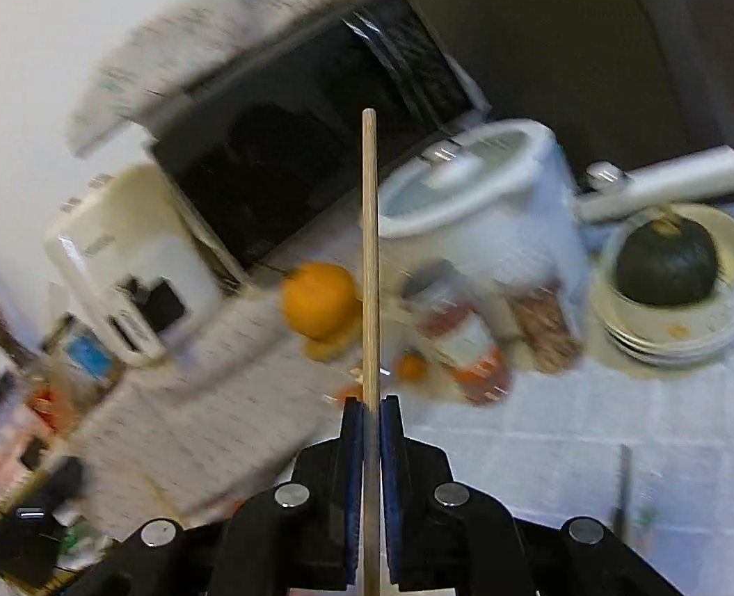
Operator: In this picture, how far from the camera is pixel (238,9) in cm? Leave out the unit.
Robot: 45.6
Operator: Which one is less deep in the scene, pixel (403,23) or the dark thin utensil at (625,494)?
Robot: dark thin utensil at (625,494)
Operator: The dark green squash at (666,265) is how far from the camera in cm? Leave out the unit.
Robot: 27.2
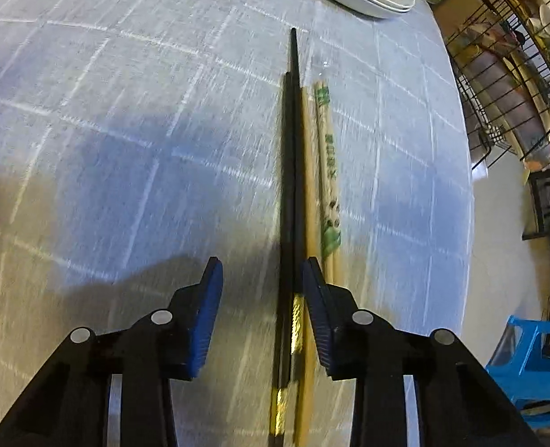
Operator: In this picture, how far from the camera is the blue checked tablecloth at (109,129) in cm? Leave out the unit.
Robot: 12.4
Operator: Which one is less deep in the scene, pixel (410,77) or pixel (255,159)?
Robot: pixel (255,159)
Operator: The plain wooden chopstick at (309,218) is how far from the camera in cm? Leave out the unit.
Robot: 15.8
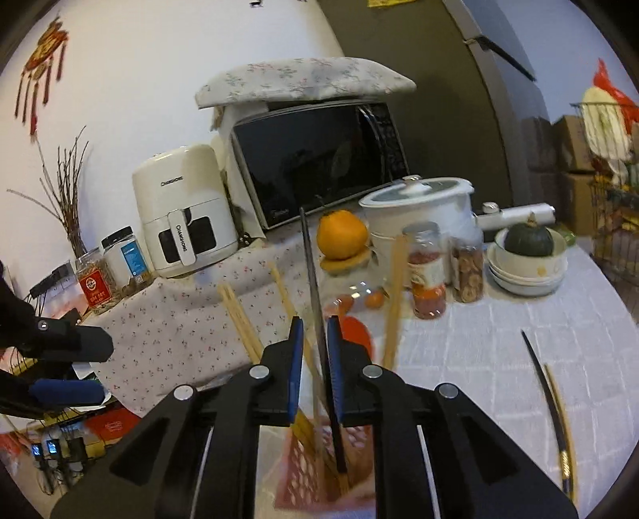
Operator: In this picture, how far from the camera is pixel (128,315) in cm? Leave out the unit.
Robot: 44.2
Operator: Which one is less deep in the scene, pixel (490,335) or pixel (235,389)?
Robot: pixel (235,389)
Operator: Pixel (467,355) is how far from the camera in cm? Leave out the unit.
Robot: 26.3
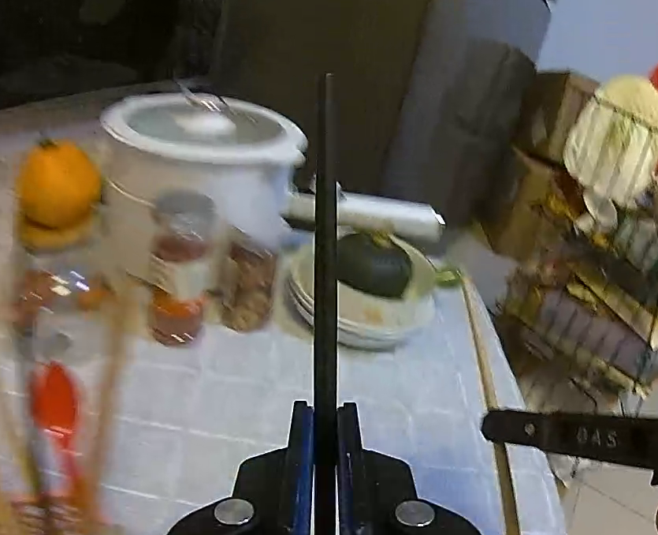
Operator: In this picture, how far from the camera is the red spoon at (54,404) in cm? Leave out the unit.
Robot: 21.0
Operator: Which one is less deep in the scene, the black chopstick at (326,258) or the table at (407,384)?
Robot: black chopstick
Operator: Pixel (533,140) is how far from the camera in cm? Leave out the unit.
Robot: 146.8
